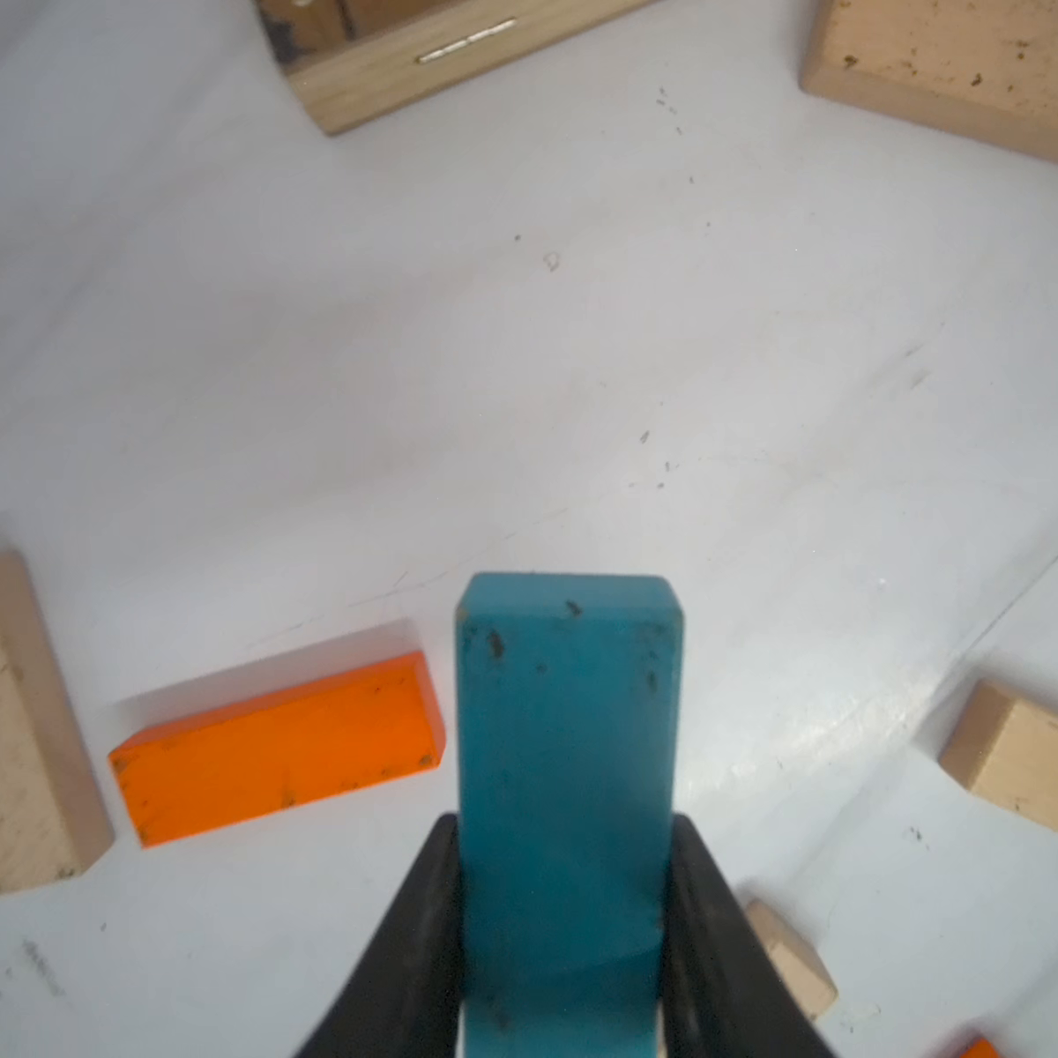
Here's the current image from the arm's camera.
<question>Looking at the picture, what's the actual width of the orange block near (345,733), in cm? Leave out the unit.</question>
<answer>3.0</answer>
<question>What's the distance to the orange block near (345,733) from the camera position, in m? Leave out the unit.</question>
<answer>0.164</answer>
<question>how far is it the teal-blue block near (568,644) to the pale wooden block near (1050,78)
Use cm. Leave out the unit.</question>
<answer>17.9</answer>
